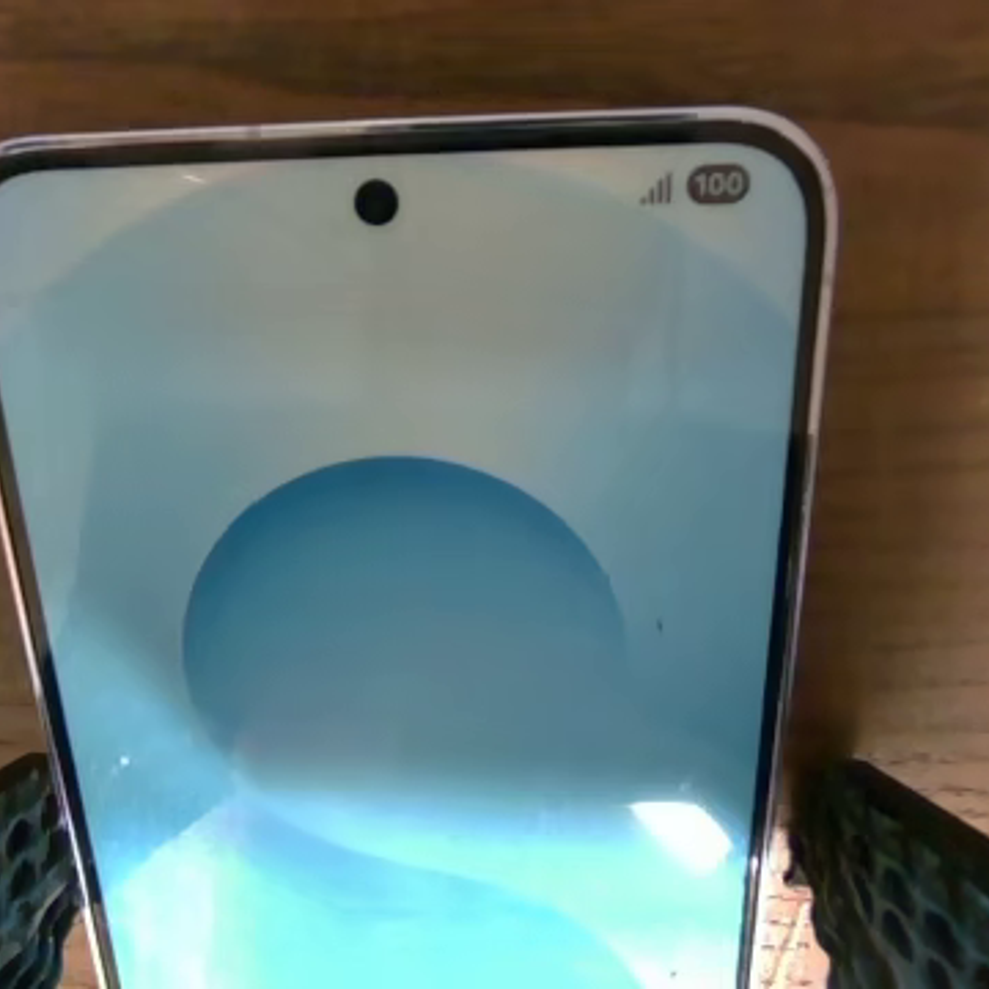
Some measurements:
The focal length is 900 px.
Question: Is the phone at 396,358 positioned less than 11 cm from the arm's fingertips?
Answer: yep

